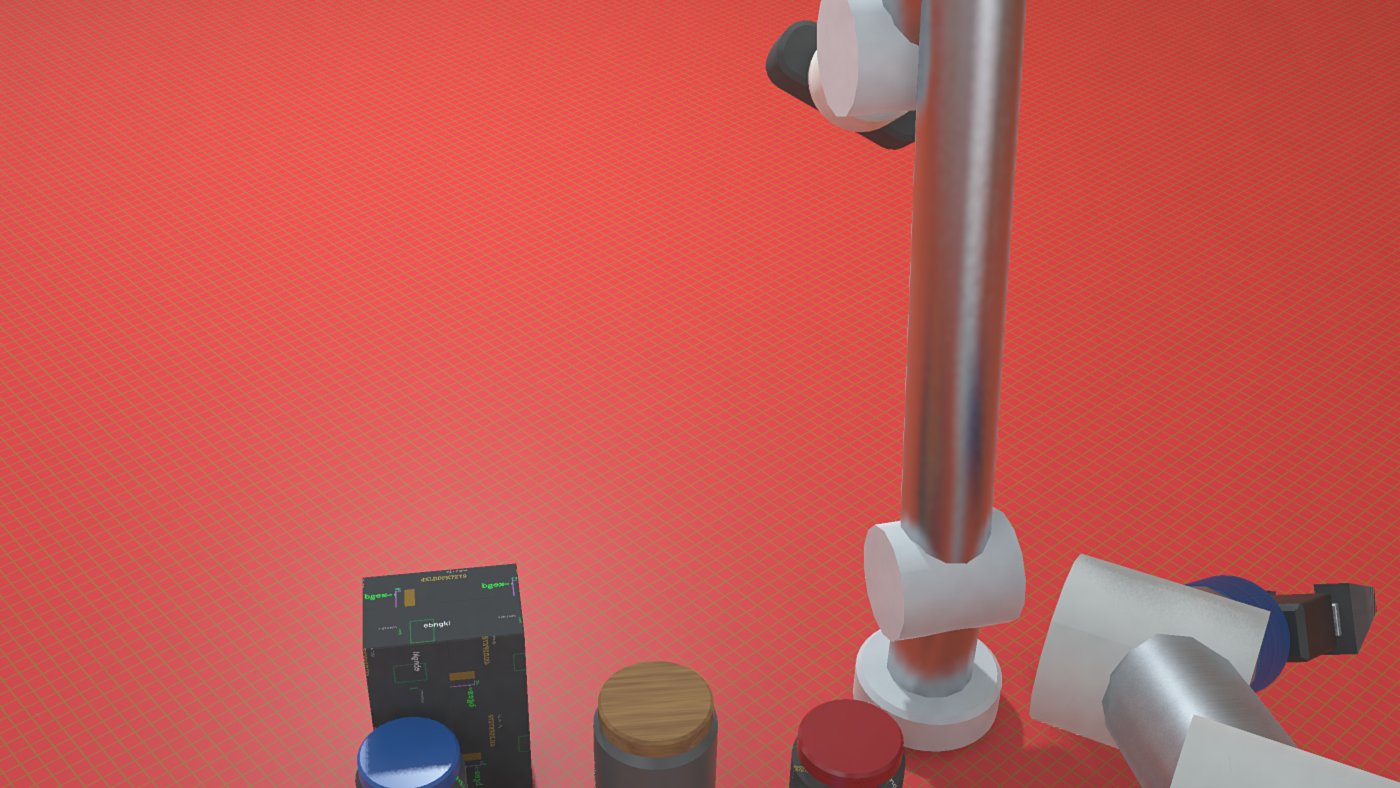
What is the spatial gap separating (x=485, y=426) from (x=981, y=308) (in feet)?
1.940

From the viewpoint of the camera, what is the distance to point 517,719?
1.070 meters

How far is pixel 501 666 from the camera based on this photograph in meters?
1.040

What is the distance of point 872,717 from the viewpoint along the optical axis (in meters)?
1.033

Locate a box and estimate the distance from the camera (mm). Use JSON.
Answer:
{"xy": [453, 663], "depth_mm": 1032}

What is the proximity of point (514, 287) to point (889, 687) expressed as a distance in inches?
26.52

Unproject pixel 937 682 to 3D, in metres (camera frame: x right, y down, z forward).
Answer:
(0.168, 0.204, 1.155)

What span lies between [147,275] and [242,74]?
489mm

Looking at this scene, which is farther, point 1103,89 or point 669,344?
point 1103,89

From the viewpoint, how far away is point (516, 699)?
1.059 metres

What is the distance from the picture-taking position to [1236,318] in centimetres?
165.1

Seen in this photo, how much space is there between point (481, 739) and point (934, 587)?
316 mm

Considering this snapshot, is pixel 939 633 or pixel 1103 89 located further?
pixel 1103 89

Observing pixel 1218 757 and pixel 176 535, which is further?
pixel 176 535

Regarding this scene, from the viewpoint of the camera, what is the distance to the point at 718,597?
4.250 feet

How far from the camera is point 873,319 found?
5.361 ft

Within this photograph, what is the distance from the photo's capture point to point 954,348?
3.375 ft

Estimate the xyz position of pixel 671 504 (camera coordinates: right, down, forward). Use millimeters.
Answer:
(-24, 94, 1389)
